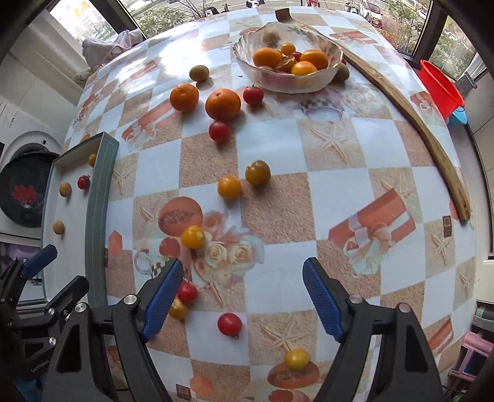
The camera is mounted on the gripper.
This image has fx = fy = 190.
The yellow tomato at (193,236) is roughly 21 millimetres across.
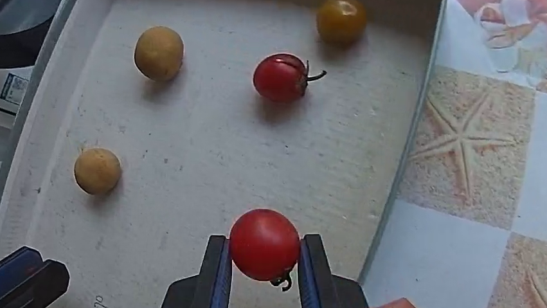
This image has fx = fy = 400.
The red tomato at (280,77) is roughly 23 millimetres across.
